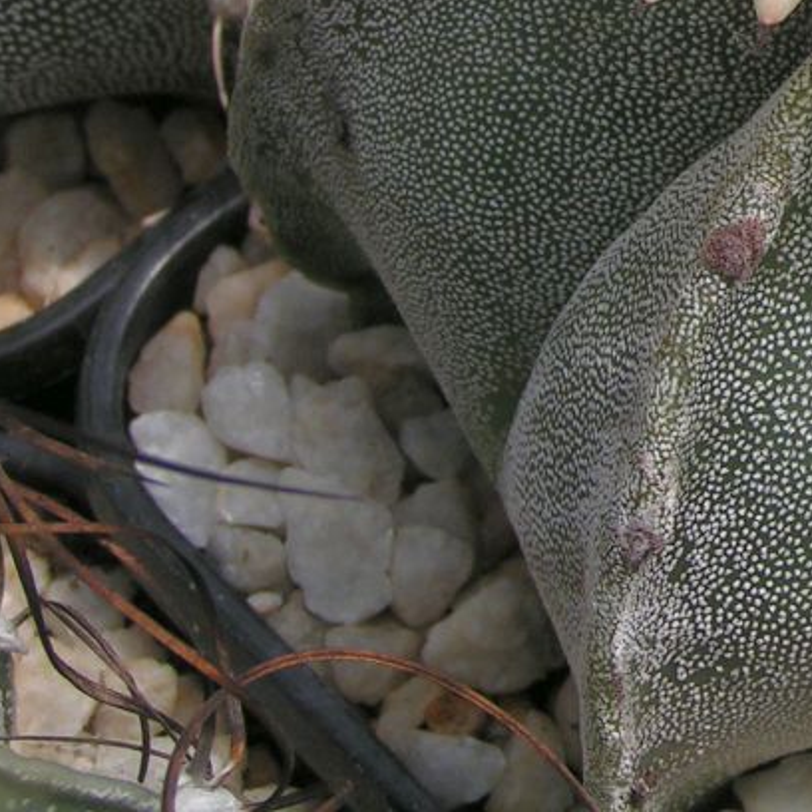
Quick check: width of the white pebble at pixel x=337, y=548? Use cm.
0.8 cm
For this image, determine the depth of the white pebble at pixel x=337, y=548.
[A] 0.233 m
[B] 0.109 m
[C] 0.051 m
[A]
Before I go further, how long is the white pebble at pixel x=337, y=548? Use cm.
1.2 cm
